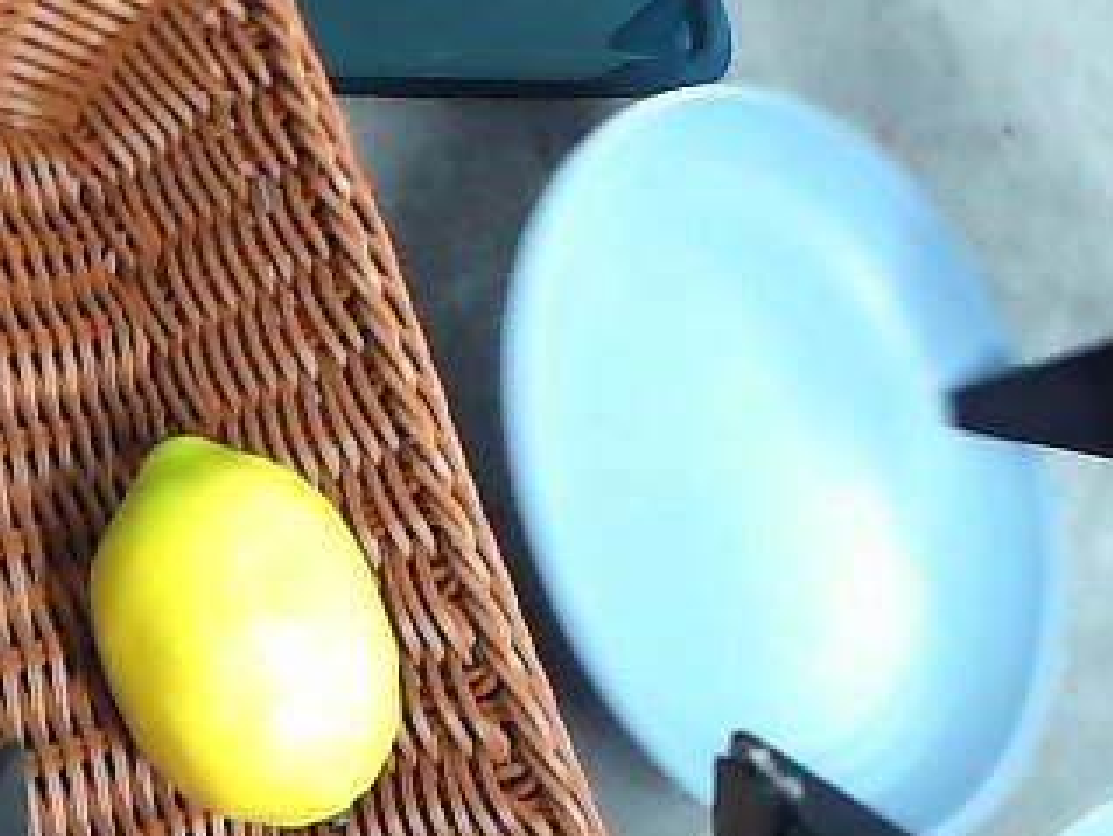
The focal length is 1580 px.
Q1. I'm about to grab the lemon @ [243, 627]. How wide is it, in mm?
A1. Somewhere near 55 millimeters.

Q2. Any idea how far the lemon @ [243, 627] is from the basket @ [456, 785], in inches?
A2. About 2.7 inches.

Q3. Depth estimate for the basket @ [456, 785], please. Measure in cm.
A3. About 33.3 centimeters.

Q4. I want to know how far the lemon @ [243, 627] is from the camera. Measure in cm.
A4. The camera is 29.3 centimeters from the lemon @ [243, 627].

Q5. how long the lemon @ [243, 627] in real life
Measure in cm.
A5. It measures roughly 7.9 centimeters.

